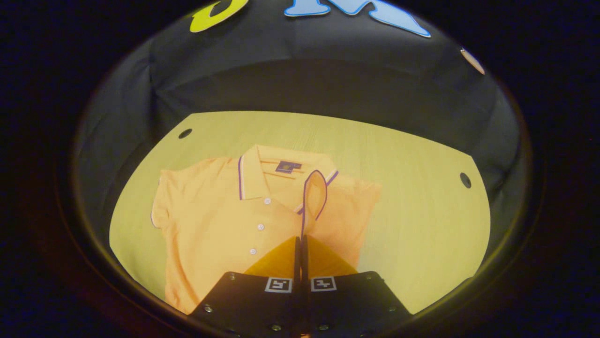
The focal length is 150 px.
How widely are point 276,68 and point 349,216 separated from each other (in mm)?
415

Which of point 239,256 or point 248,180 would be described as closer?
point 239,256

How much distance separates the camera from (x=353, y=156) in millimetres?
287

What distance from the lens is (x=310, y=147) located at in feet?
1.011

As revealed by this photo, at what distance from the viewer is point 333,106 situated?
0.362 metres

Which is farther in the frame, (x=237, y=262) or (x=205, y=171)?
(x=205, y=171)

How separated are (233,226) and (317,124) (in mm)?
325

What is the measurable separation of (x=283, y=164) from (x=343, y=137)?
0.520 feet

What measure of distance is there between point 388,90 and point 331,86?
0.490ft

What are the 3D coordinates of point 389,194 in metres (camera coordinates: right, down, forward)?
(0.150, 0.042, 0.221)

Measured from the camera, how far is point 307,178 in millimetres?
243

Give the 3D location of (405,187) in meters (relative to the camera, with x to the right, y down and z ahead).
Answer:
(0.193, 0.030, 0.228)

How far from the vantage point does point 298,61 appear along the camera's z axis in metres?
0.271

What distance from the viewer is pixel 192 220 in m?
0.195

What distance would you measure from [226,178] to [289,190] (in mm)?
126

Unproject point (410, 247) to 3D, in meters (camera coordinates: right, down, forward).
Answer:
(0.164, 0.127, 0.152)

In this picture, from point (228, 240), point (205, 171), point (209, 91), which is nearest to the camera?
point (228, 240)

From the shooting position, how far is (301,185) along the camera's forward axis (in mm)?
234

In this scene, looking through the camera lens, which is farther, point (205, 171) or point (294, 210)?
point (205, 171)

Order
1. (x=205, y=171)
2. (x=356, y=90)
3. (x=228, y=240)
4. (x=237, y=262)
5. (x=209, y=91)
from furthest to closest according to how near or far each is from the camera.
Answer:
(x=209, y=91) → (x=356, y=90) → (x=205, y=171) → (x=228, y=240) → (x=237, y=262)

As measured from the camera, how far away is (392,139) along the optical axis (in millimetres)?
321

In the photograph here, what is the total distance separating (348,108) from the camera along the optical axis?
0.353 m

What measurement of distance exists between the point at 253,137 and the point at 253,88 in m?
0.192
